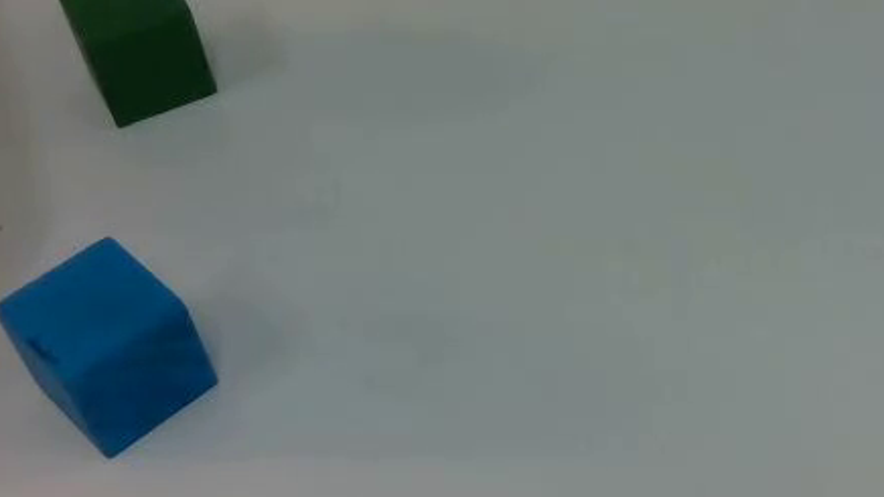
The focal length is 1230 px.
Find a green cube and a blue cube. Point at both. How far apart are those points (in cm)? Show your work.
Green cube: at (126, 13), depth ≈ 55.2 cm
Blue cube: at (108, 341), depth ≈ 43.6 cm
Offset across the image ≈ 14.7 cm
Depth offset = 55.2 − 43.6 = 11.6 cm
Straight-line distance = √(offset across the image² + depth offset²) = √(14.7² + 11.6²) = 18.7 cm
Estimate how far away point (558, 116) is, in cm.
57.8
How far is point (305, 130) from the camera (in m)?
0.575
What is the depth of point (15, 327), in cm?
44.1
